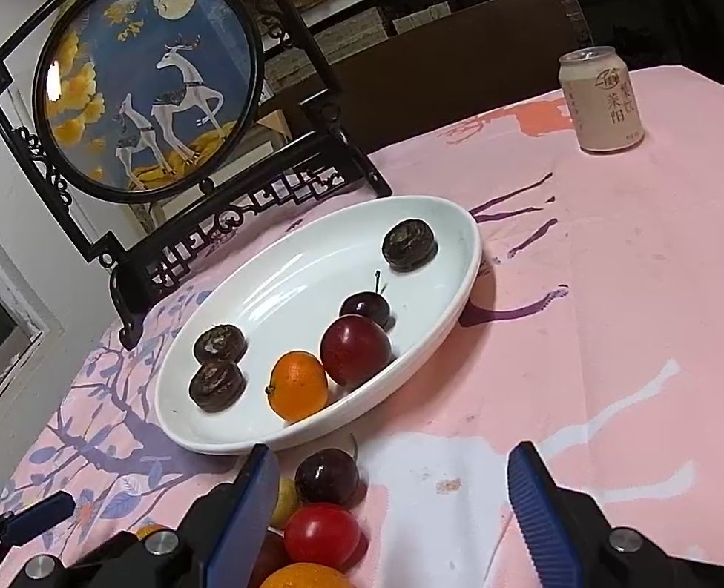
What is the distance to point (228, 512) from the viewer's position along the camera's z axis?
0.280 ft

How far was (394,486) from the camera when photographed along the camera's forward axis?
195mm

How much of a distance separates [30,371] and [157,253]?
0.973 metres

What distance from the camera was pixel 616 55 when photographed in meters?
0.311

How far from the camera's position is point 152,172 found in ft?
1.717

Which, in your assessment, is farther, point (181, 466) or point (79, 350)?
point (79, 350)

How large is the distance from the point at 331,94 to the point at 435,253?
0.981 feet

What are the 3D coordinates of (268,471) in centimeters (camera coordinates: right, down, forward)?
(-2.5, 4.5, 10.9)

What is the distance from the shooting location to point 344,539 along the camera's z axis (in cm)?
16.5

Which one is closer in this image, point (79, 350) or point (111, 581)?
point (111, 581)

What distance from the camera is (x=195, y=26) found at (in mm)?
457

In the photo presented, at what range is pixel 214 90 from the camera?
498mm

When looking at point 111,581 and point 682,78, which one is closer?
point 111,581

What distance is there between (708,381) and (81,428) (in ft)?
1.851

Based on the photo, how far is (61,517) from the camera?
0.226m

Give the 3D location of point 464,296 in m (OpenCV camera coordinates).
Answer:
(0.053, 0.001, 0.232)

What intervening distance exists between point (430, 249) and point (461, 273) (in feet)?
0.193

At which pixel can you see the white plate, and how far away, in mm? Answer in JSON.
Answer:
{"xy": [270, 296], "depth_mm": 399}
